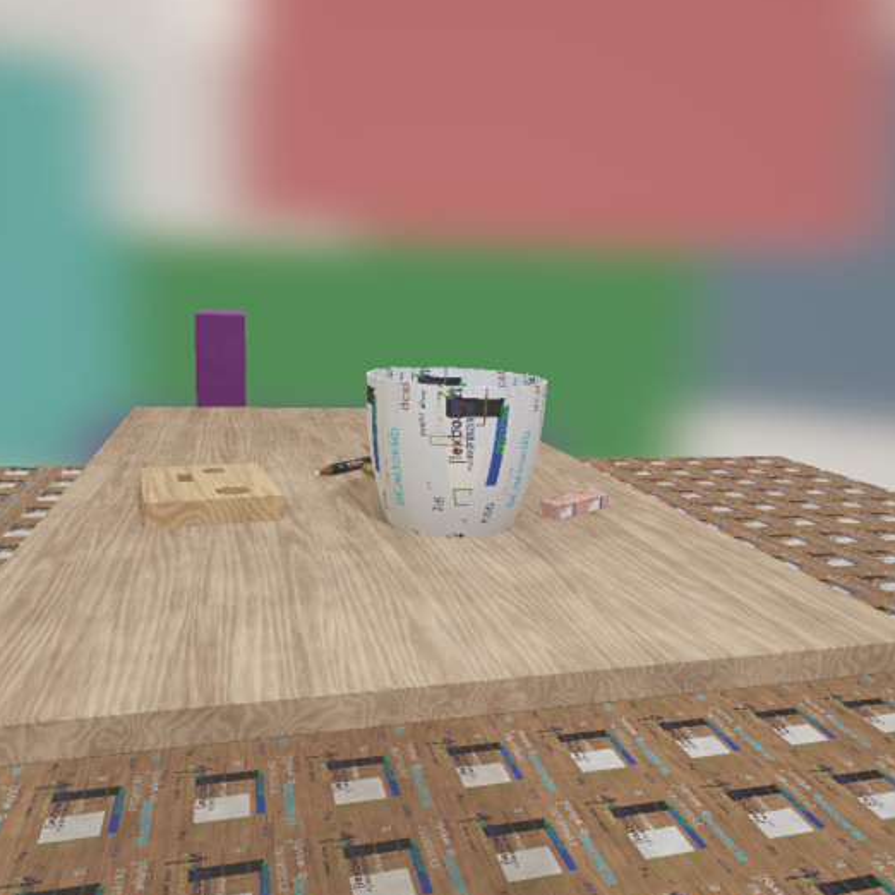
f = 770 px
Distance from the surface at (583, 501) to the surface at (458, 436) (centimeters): 24 centimetres
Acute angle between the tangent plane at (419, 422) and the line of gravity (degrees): 3°
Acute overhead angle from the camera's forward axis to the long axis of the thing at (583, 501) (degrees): 47°
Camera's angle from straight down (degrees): 79°
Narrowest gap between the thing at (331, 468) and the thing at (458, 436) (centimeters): 16 centimetres
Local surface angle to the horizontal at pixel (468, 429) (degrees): 87°
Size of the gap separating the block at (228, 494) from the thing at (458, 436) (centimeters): 10 centimetres
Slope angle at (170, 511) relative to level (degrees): 90°
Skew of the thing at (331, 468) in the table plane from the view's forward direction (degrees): 34°
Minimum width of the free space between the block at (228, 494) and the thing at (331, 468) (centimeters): 8 centimetres
